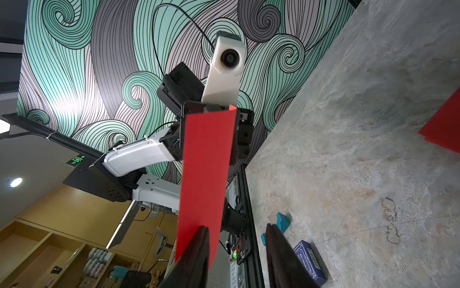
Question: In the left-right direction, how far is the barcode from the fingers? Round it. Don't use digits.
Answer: Right: five inches

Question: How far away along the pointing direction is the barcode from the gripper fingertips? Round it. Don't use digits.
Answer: Four inches

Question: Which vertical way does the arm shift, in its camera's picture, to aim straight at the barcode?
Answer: Down

